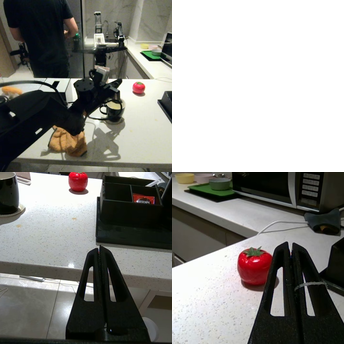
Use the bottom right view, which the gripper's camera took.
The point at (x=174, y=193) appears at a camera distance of 43 in.
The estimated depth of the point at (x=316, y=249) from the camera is 23 in.
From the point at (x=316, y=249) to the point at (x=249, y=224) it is 10 in.
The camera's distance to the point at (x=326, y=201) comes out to 29 in.
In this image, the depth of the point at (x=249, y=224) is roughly 28 in.
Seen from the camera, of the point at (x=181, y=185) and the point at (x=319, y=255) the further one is the point at (x=181, y=185).
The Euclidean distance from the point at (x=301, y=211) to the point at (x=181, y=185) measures 30 in.
